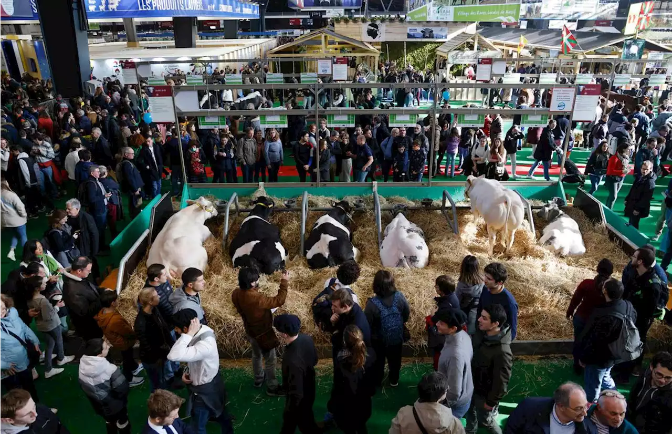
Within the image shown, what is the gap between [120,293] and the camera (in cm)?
605

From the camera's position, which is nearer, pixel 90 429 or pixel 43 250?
pixel 90 429

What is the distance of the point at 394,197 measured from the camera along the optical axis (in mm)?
8641

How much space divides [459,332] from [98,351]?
2875 mm

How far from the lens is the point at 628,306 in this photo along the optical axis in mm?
4156

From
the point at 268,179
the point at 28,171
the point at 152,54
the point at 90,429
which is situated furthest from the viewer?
the point at 152,54

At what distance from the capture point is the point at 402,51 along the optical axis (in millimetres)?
30297

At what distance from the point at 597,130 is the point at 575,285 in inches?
296

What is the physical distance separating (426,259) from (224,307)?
2.93m

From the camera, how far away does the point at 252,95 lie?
1684cm

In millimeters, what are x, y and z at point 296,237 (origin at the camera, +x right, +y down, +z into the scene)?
(-651, 332, 7715)

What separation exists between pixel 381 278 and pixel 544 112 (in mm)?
5241

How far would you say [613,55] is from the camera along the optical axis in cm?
2589

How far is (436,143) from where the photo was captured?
37.0ft

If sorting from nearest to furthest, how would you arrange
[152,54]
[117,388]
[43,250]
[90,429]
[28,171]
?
[117,388] < [90,429] < [43,250] < [28,171] < [152,54]

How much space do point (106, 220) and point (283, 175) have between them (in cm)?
513

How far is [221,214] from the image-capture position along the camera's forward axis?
808 centimetres

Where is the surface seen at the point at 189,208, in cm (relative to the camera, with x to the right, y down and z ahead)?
(-242, -13, 773)

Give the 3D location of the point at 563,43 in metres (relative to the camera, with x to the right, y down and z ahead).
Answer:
(9.94, -7.59, 20.55)

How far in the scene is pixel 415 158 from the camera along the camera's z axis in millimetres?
10047

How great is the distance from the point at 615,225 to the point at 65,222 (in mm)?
8413

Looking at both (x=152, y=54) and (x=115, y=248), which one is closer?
(x=115, y=248)

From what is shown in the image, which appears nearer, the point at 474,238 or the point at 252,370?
the point at 252,370
